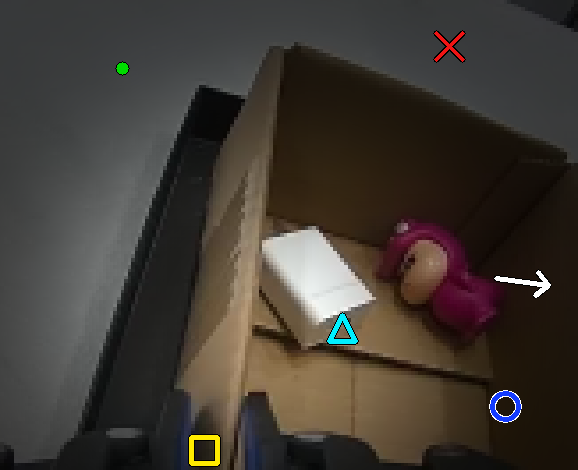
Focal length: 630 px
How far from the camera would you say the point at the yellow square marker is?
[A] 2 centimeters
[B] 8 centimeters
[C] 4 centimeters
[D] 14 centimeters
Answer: [D]
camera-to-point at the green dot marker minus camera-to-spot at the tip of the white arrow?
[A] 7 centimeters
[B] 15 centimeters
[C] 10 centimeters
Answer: [C]
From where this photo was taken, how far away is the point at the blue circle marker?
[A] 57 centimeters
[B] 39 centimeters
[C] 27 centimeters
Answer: [C]
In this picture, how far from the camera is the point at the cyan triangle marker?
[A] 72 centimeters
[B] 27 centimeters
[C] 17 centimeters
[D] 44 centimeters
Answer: [B]
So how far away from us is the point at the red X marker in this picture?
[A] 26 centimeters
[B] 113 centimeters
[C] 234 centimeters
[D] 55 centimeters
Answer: [D]
